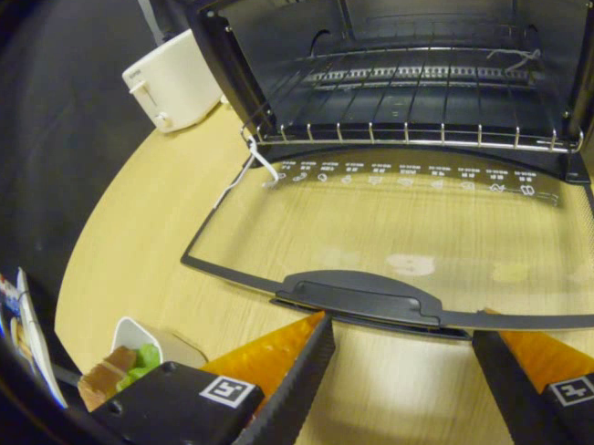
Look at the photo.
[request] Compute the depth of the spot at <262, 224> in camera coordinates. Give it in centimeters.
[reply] 24.2 cm.
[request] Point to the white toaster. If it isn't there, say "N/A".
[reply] <172, 91>
